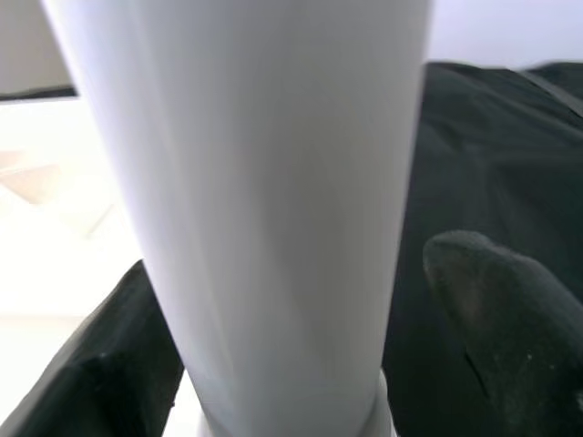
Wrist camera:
quick q: point (113, 295) under 40 millimetres from the cam? Reply YES or NO.
Answer:
NO
Depth reading at point (330, 379)? [mm]
Answer:
Around 62 millimetres.
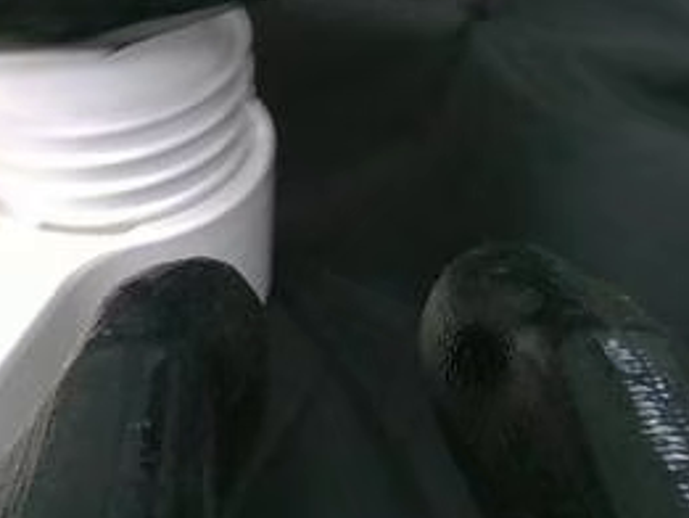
quick q: point (154, 67) under 320 millimetres from the cam? Reply YES or NO.
Answer:
YES
Depth reading at point (399, 144)? [mm]
Answer:
Around 265 millimetres.
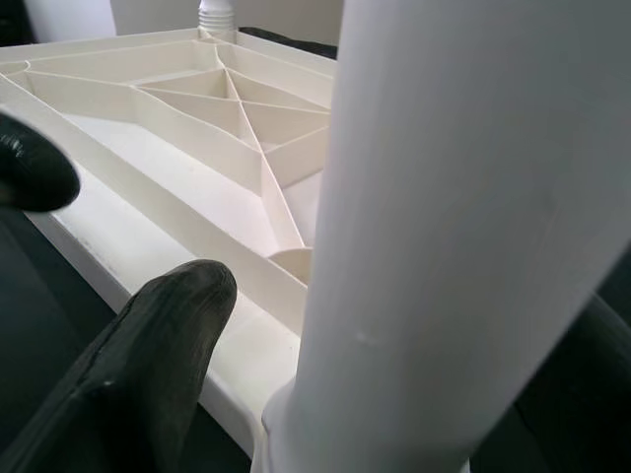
quick q: point (178, 421) under 100 millimetres from the cam? Reply YES or NO.
Answer:
YES
Depth reading at point (148, 123)? [mm]
Answer:
Around 318 millimetres.
